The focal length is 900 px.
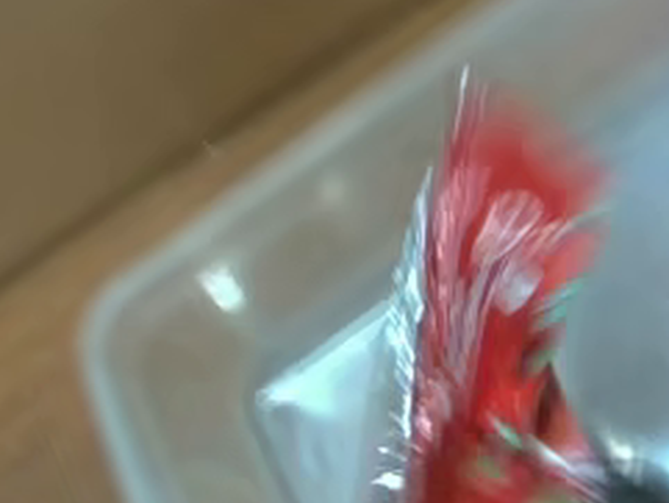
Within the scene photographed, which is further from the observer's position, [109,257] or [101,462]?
[109,257]

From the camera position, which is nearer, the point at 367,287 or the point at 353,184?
the point at 353,184

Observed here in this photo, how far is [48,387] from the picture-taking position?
1.220 ft

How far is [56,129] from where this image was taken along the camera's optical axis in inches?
13.34

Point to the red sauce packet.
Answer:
(495, 407)

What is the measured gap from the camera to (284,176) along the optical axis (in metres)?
0.246

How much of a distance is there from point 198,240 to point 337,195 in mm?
41

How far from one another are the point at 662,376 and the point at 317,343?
0.111 meters

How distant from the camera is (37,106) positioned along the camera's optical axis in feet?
1.064

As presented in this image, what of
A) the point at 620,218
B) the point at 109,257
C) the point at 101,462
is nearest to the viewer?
the point at 620,218

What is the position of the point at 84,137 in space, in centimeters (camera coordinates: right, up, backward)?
(-10.1, 4.6, -35.0)

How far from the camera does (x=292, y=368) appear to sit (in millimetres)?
327

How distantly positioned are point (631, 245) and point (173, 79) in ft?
0.581

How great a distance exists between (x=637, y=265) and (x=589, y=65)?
70 millimetres

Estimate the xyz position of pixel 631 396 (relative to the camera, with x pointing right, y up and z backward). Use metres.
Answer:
(0.090, -0.044, -0.300)

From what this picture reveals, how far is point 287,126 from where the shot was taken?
1.257 ft

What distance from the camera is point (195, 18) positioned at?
1.081 feet

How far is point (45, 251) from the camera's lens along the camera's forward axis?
1.301 ft
